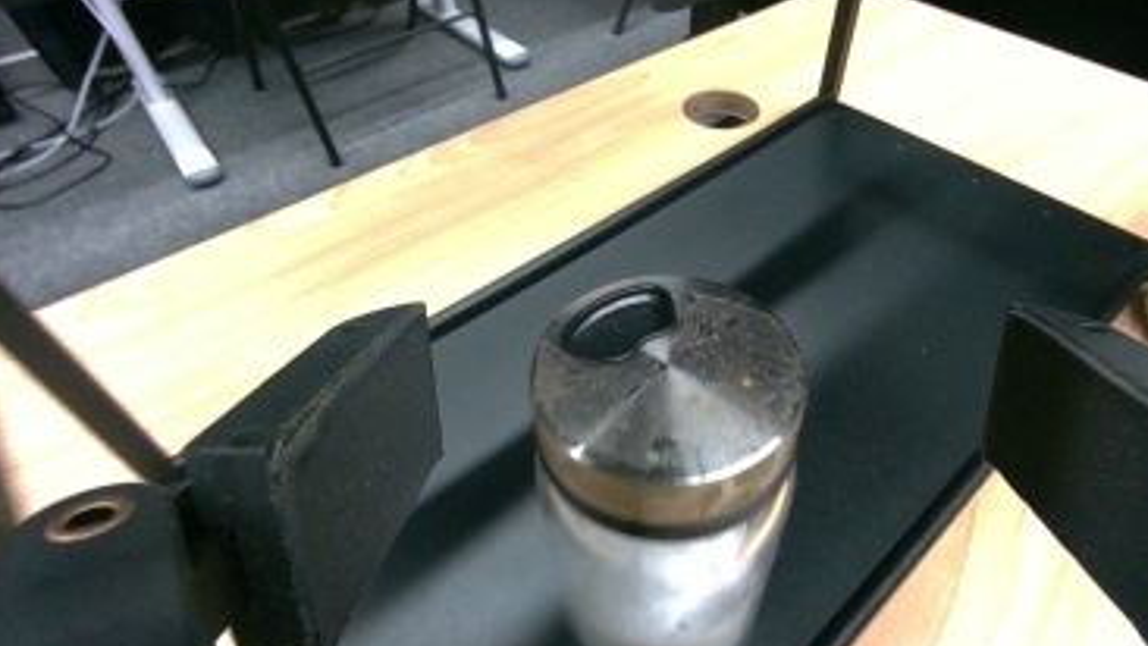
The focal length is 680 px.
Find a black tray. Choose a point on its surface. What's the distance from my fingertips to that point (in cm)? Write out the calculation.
Where the fingertips would meet: pixel (720, 375), depth ≈ 11.2 cm
Black tray: pixel (886, 243), depth ≈ 32.8 cm
Forward = object depth − fingertip depth = 32.8 − 11.2 = 21.6 cm
Right of the fingertips ≈ 10.1 cm
Down from the fingertips ≈ -5.1 cm
Distance = √(forward² + right² + down²) = √(21.6² + 10.1² + (-5.1)²) = 24.4 cm
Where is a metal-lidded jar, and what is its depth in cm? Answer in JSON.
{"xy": [669, 377], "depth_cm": 13.2}
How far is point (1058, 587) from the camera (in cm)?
22.0
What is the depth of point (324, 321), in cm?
29.7
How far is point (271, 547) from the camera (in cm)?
6.5
